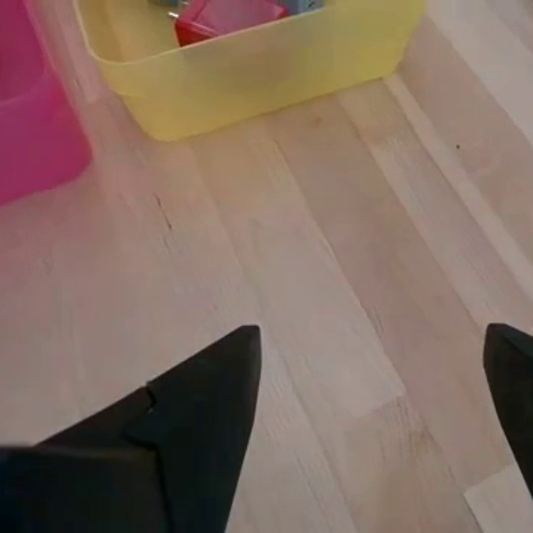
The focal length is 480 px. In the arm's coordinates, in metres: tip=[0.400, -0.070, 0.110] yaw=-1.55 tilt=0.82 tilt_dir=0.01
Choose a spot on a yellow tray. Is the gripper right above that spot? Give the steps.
Yellow tray: at (203, 86)
Spot straight below the gripper: (355, 426)
Gap right in the image ≈ -0.079 m
Gap up in the image ≈ 0.165 m
Image right, in the arm's axes = (cos(yaw), sin(yaw)) = (cos(-1.55), sin(-1.55)) = (0.021, -1.000)
Image up, in the arm's axes = (-sin(yaw), cos(yaw)) = (1.000, 0.021)
Move = gap right · image right + gap up · image up = -0.079 · (0.021, -1.000) + 0.165 · (1.000, 0.021) = (0.163, 0.082) m
Target = tip + move = (0.400, -0.070) + (0.163, 0.082) = (0.563, 0.012) m
Distance to move = √(0.163² + 0.082²) = 0.182 m
Lined up (within 0.02 m)? 0.182 ≥ 0.02, so no
